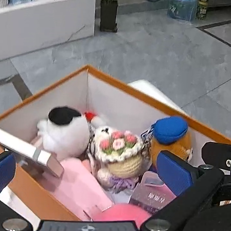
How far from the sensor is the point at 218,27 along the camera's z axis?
2097mm

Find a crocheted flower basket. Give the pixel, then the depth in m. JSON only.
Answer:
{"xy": [120, 149], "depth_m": 0.326}

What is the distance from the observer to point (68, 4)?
136.5 centimetres

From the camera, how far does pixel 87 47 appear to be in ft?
4.978

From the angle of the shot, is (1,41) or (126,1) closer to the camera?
(1,41)

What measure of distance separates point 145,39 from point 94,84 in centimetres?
137.7

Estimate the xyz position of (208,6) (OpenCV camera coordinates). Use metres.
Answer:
(0.973, -1.076, 2.166)

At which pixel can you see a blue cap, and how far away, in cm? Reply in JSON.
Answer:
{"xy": [170, 135], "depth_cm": 29.8}

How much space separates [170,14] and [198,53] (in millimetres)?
665

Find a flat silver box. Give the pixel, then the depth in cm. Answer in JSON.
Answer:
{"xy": [27, 152], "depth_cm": 26.1}

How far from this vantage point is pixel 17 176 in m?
0.268

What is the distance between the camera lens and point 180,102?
120.4 cm

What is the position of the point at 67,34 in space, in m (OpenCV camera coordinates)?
(-0.309, -0.526, 1.503)

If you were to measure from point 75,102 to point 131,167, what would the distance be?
16.6 cm

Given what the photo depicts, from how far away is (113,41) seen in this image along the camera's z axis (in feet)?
5.279

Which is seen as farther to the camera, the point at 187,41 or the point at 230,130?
the point at 187,41

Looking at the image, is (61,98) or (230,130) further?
(230,130)

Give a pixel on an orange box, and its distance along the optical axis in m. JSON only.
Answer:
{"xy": [34, 103], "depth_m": 0.338}

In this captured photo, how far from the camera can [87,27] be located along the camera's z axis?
1.561m

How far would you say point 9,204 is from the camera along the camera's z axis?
32.2cm

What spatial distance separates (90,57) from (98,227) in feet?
4.677
